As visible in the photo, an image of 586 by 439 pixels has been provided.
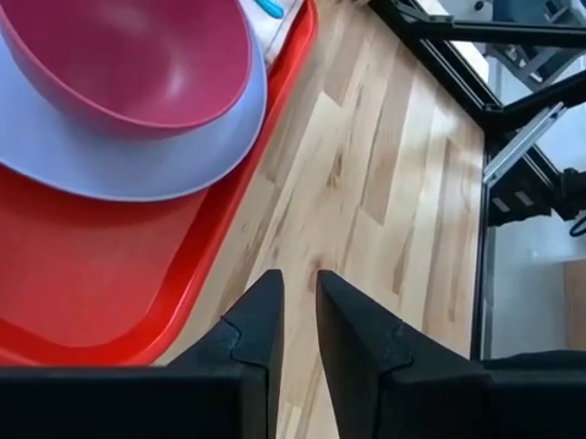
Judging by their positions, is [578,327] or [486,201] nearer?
[486,201]

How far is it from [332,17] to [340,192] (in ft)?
0.766

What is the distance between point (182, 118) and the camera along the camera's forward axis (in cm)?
27.0

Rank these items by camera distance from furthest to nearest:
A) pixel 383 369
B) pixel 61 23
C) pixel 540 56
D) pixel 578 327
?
pixel 578 327 > pixel 540 56 > pixel 61 23 > pixel 383 369

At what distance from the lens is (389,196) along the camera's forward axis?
47.1 centimetres

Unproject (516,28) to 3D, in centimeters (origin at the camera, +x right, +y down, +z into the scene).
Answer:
(29.2, -25.0, 53.5)

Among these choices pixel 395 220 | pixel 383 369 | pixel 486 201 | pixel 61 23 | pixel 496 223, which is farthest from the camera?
pixel 496 223

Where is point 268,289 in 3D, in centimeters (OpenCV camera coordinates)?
(-0.6, 1.6, 9.2)

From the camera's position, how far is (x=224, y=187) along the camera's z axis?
1.035 ft

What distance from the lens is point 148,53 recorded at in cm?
29.1

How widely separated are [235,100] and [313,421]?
259 mm

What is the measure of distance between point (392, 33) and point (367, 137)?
0.671 ft

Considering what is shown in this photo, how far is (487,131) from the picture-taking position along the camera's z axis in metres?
0.677

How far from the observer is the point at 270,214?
355mm

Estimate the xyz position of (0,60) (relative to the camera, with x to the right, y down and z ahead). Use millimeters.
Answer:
(-186, -101, 239)

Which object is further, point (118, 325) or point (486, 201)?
point (486, 201)

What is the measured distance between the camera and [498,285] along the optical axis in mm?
2547

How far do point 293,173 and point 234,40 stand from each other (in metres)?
0.138

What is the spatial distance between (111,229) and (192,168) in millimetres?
72

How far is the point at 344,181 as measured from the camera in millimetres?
427

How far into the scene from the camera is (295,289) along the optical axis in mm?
350
